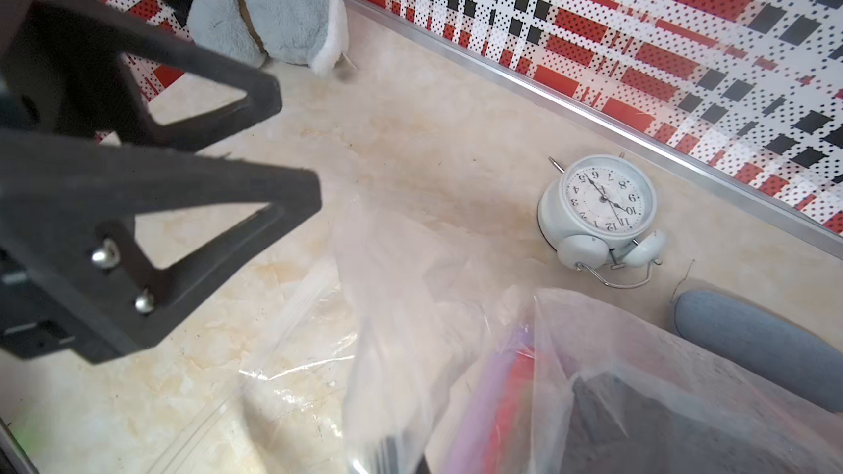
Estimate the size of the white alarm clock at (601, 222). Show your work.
Actual size ~ 13.9 cm
Edge pixels: (589, 271), (619, 156)
Size in the image = sqrt((619 - 589)**2 + (271 - 156)**2) = 119 px
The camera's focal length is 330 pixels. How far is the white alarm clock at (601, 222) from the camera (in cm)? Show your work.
Distance from the camera = focal length * actual size / size in the image = 330 * 13.9 / 119 = 38.5 cm
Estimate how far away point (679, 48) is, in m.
0.387
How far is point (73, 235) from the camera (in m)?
0.080
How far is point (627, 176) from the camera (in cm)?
38.4
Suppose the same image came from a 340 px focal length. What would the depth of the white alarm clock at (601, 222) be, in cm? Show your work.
Distance from the camera = focal length * actual size / size in the image = 340 * 13.9 / 119 = 39.7 cm
